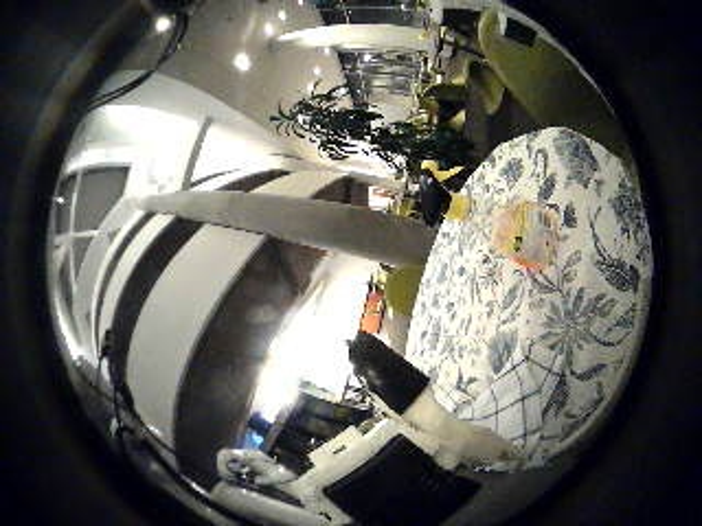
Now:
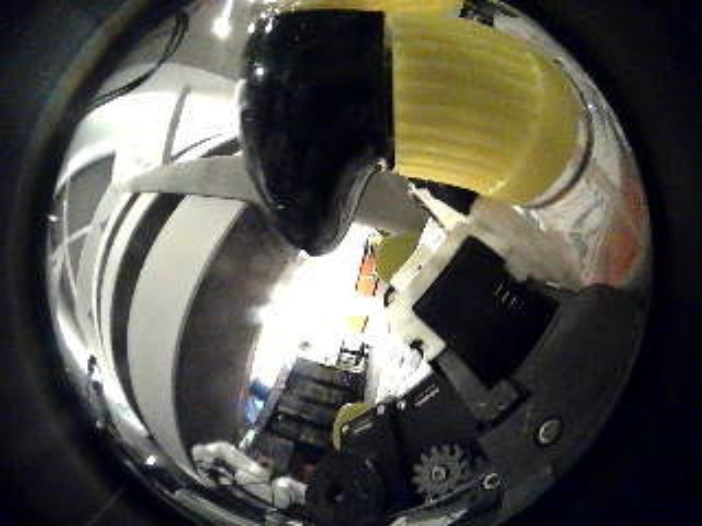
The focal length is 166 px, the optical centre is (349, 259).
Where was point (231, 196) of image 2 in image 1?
[250, 229]
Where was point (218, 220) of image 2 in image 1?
[237, 250]
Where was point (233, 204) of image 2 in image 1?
[252, 237]
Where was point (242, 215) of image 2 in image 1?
[261, 248]
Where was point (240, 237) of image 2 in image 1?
[257, 268]
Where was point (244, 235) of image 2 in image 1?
[262, 267]
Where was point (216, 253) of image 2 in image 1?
[233, 281]
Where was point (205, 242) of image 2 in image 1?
[224, 269]
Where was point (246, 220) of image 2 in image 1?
[265, 252]
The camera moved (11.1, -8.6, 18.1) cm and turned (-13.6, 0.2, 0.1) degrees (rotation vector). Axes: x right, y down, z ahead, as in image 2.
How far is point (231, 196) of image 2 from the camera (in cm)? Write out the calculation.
Match in image 1: (250, 229)
Lens distortion: too large to triangulate
Depth by eye ≈ 166.3 cm
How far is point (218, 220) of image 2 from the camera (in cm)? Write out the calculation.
Match in image 1: (237, 250)
Lens distortion: too large to triangulate
Depth by eye ≈ 158.8 cm
